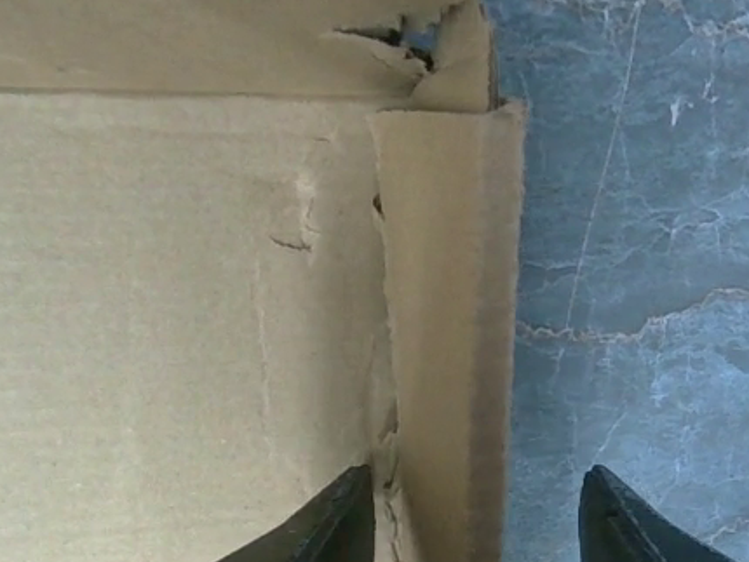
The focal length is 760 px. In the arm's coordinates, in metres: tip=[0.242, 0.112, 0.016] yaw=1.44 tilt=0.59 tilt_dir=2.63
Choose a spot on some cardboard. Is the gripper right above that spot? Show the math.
Cardboard: at (136, 200)
Where the gripper would land: (464, 459)
Gap right in the picture ≈ -0.056 m
Gap up in the picture ≈ 0.054 m
Picture right, in the arm's axes = (cos(yaw), sin(yaw)) = (cos(1.44), sin(1.44)) = (0.130, 0.991)
Picture up, in the arm's axes = (-sin(yaw), cos(yaw)) = (-0.991, 0.130)
Move = gap right × picture right + gap up × picture up = -0.056 × (0.130, 0.991) + 0.054 × (-0.991, 0.130) = (-0.061, -0.048) m
Target = tip + move = (0.242, 0.112) + (-0.061, -0.048) = (0.181, 0.064) m
Length of the move = √((-0.061)² + (-0.048)²) = 0.078 m
Lined up (within 0.02 m)? 0.078 ≥ 0.02, so no
